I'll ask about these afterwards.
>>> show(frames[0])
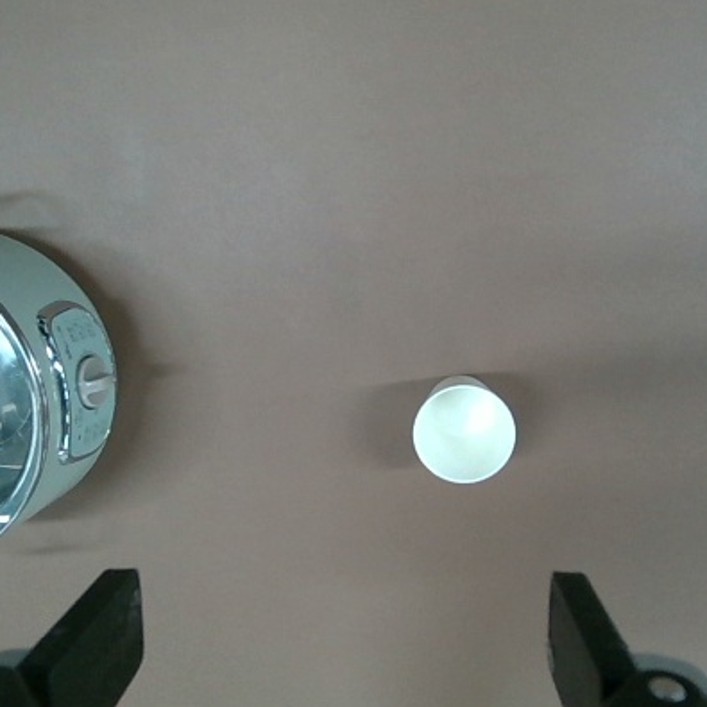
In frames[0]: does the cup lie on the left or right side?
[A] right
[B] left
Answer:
[A]
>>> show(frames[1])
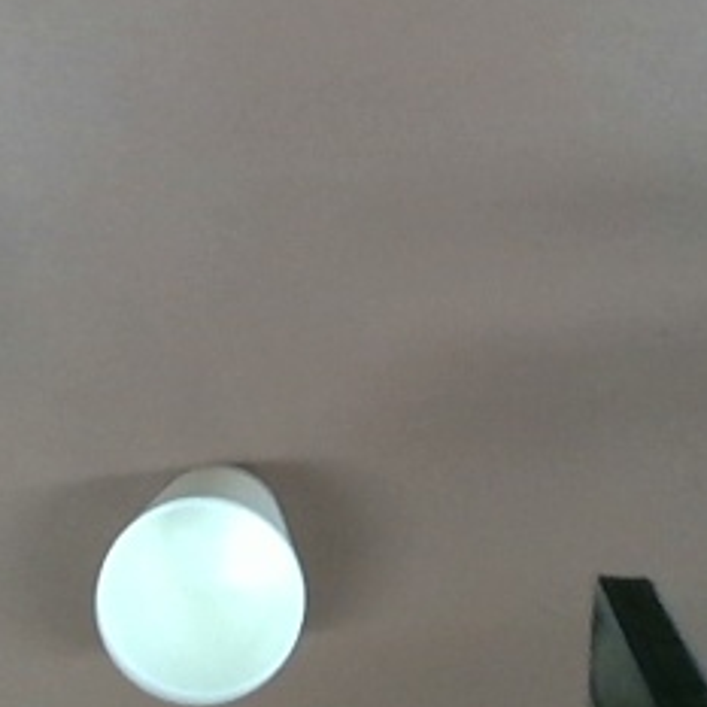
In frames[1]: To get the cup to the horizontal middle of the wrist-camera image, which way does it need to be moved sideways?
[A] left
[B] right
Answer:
[B]
